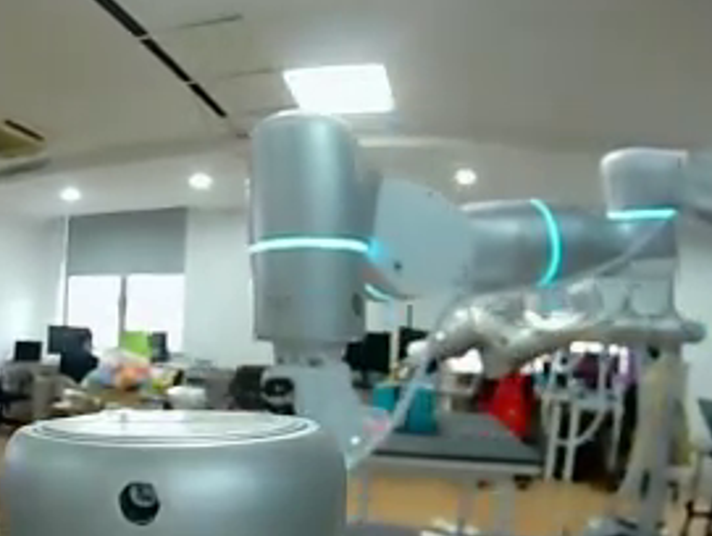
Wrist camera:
**Question:** Could you estimate how far the spot at pixel column 48, row 358 is from the camera? Round it.
**Answer:** ~5.3 meters.

**Question:** What's the distance to the spot at pixel column 379, row 332 from the camera position? Round it.
**Answer:** ~5.1 meters.

**Question:** Which sits in front relative to the camera, the spot at pixel column 303, row 232 or the spot at pixel column 497, row 187?
**Answer:** The spot at pixel column 303, row 232.

**Question:** How far is the spot at pixel column 311, row 206 from me, looking through this camera? Round it.
**Answer:** ~0.4 meters.

**Question:** Of the spot at pixel column 332, row 77 and the spot at pixel column 85, row 274, which lies nearer to the camera?
**Answer:** The spot at pixel column 332, row 77.

